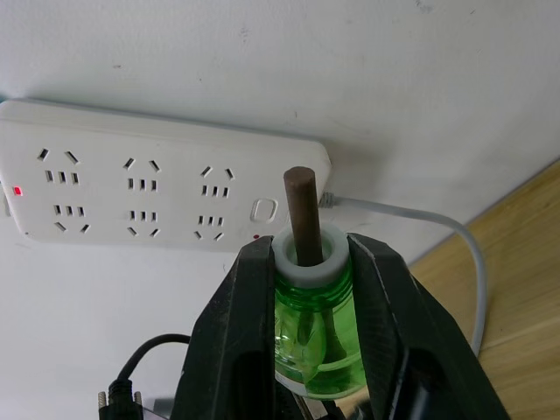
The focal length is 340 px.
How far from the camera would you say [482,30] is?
17.5 centimetres

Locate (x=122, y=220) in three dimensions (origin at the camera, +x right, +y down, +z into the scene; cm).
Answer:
(-10.3, 0.6, 22.3)

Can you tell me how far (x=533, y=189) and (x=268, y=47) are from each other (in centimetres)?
24.6

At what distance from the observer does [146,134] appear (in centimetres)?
18.7

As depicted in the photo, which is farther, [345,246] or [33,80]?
[33,80]

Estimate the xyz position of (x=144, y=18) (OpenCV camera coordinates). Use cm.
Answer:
(-6.3, -9.1, 15.8)

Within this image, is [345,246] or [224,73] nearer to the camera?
[345,246]

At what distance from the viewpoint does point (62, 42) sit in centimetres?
16.3

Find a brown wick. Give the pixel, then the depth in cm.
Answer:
(301, 213), 8.3 cm

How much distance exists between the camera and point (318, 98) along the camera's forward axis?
20.1 cm

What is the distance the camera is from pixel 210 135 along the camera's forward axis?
19.9 cm

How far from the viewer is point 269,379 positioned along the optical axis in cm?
6.4

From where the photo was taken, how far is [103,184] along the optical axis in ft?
0.66

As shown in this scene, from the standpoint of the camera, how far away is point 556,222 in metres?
0.26

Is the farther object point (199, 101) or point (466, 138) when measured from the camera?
point (466, 138)

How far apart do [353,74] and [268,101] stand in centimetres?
5.0

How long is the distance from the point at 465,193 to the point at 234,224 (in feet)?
0.65

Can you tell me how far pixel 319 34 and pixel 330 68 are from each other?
0.02m
